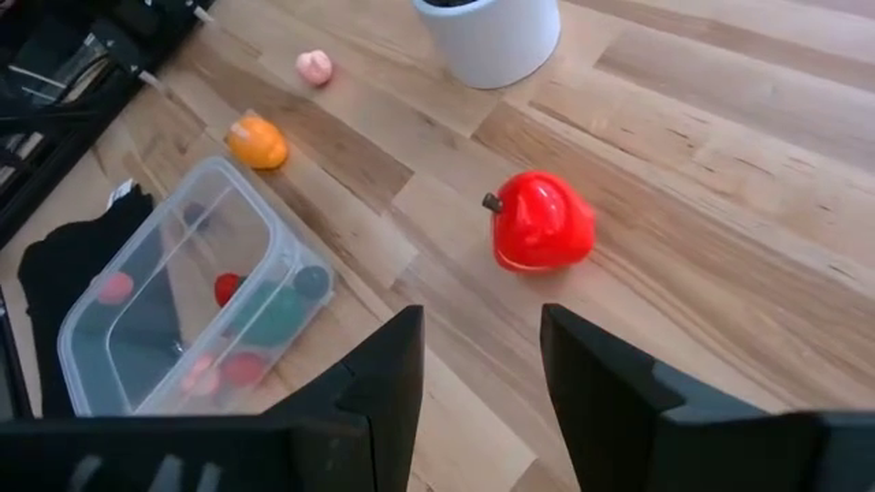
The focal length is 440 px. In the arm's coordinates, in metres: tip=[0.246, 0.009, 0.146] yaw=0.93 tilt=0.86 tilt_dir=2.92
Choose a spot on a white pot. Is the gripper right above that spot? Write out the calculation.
White pot: at (494, 34)
Spot straight below the gripper: (589, 386)
Offset right in the image ≈ -0.026 m
Offset up in the image ≈ 0.220 m
Image right, in the arm's axes = (cos(yaw), sin(yaw)) = (cos(0.93), sin(0.93)) = (0.598, 0.802)
Image up, in the arm's axes = (-sin(yaw), cos(yaw)) = (-0.802, 0.598)
Move = offset right · image right + offset up · image up = -0.026 · (0.598, 0.802) + 0.220 · (-0.802, 0.598) = (-0.192, 0.111) m
New position = tip + move = (0.246, 0.009) + (-0.192, 0.111) = (0.054, 0.120) m
Distance to move = √((-0.192)² + 0.111²) = 0.222 m
Lined up (within 0.02 m)? 0.222 ≥ 0.02, so no
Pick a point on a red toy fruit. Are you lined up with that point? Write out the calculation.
Red toy fruit: at (542, 213)
Spot straight below the gripper: (589, 386)
Offset right in the image ≈ -0.006 m
Offset up in the image ≈ 0.084 m
Image right, in the arm's axes = (cos(yaw), sin(yaw)) = (cos(0.93), sin(0.93)) = (0.598, 0.802)
Image up, in the arm's axes = (-sin(yaw), cos(yaw)) = (-0.802, 0.598)
Move = offset right · image right + offset up · image up = -0.006 · (0.598, 0.802) + 0.084 · (-0.802, 0.598) = (-0.071, 0.045) m
New position = tip + move = (0.246, 0.009) + (-0.071, 0.045) = (0.175, 0.054) m
Distance to move = √((-0.071)² + 0.045²) = 0.084 m
Lined up (within 0.02 m)? 0.084 ≥ 0.02, so no
